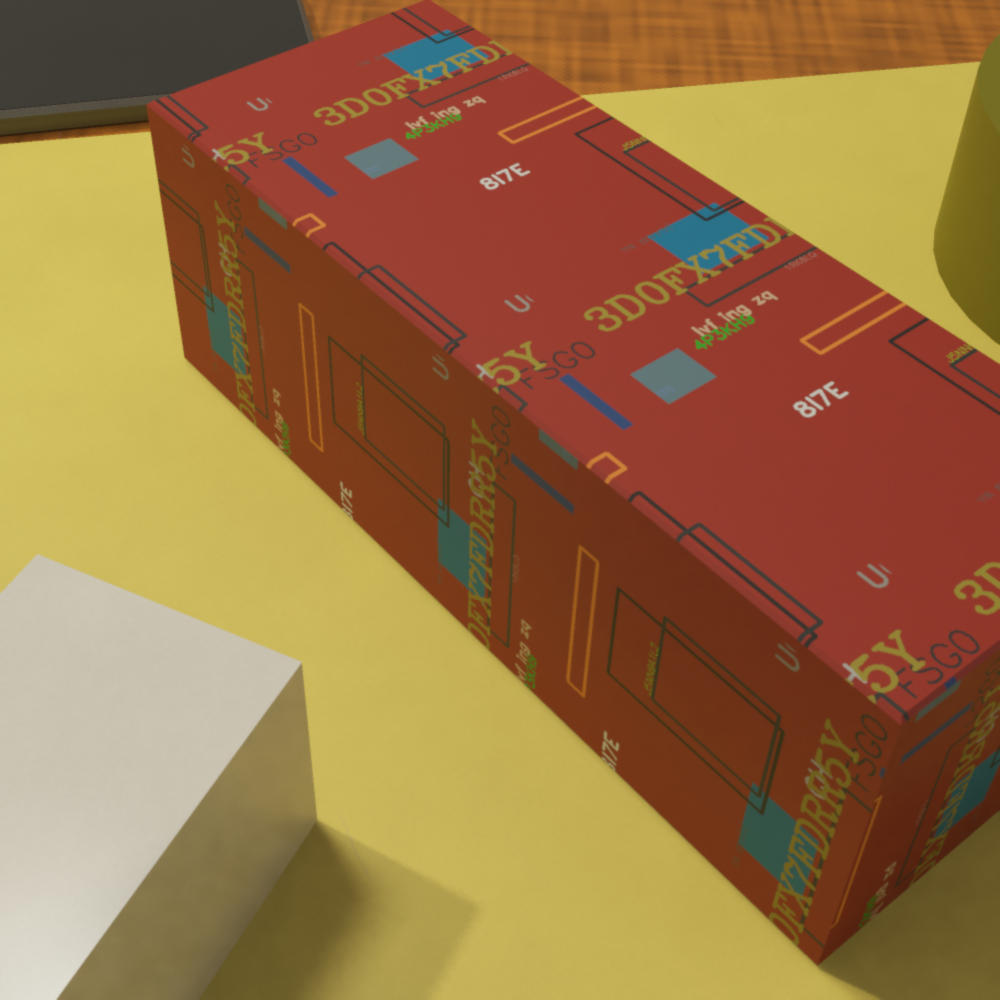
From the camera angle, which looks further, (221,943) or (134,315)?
(134,315)

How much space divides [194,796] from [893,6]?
37.9cm

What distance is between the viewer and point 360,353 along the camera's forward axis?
299mm

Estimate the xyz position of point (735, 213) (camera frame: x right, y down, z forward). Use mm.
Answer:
(45, -55, 303)

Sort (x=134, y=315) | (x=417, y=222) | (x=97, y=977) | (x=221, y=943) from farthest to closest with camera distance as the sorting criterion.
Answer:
(x=134, y=315)
(x=417, y=222)
(x=221, y=943)
(x=97, y=977)

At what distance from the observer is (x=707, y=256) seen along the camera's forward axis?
29.3 cm

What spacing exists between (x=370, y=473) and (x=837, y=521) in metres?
0.109

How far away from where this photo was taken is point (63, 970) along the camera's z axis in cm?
21.5

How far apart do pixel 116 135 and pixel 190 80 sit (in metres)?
0.027

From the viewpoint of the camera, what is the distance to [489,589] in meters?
0.301

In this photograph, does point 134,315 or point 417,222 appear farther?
point 134,315

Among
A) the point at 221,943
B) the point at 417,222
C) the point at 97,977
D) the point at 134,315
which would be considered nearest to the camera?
the point at 97,977

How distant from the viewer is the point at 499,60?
1.115 feet

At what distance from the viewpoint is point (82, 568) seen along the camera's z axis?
32.7cm

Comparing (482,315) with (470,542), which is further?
(470,542)

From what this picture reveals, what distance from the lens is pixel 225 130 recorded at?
0.318 meters

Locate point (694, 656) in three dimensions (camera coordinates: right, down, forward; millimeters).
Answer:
(31, 25, 254)

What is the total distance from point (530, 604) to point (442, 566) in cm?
2.9

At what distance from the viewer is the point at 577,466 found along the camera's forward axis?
0.256 metres

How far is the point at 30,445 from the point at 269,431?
0.053 m

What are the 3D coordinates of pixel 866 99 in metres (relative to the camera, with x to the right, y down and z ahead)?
(0.108, -0.118, 0.465)

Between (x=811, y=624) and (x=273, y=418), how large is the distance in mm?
155

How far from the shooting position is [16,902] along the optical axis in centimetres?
22.2
